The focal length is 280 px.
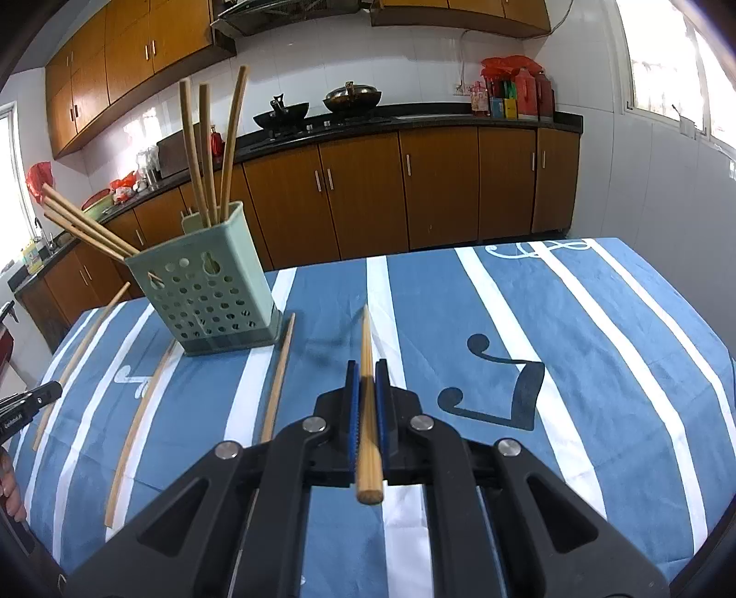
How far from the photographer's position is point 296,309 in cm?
33.6

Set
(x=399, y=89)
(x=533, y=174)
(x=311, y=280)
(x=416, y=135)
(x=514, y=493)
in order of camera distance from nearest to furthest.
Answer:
(x=514, y=493)
(x=311, y=280)
(x=416, y=135)
(x=533, y=174)
(x=399, y=89)

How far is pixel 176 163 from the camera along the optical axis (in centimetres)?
146.1

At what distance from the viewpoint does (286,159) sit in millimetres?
1177

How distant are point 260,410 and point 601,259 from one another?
0.52 meters

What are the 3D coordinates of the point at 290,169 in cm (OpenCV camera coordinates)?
(-36.0, -61.8, 120.8)

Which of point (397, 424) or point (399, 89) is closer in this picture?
point (397, 424)

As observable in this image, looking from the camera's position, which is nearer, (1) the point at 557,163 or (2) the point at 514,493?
(2) the point at 514,493

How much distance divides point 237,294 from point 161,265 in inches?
3.25

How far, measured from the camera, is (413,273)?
0.37 meters

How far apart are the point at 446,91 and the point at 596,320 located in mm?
1881

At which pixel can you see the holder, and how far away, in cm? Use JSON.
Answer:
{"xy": [212, 295], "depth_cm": 24.5}

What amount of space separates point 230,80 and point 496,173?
1.75 meters

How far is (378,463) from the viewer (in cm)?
6.6

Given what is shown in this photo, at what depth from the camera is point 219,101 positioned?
133.6 cm

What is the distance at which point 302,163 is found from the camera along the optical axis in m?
1.20

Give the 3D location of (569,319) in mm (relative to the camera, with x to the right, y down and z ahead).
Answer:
(229, 22, 260)

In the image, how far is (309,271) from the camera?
40.2 centimetres
